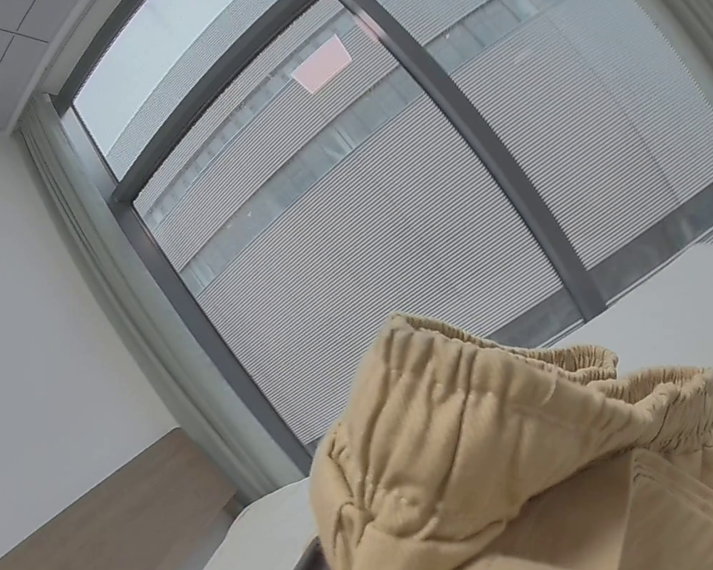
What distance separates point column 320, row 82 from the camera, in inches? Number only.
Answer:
55.7
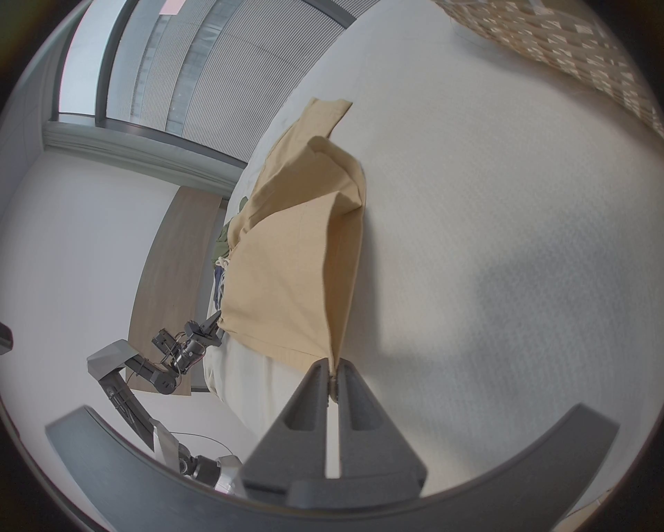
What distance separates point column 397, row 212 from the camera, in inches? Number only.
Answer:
4.2
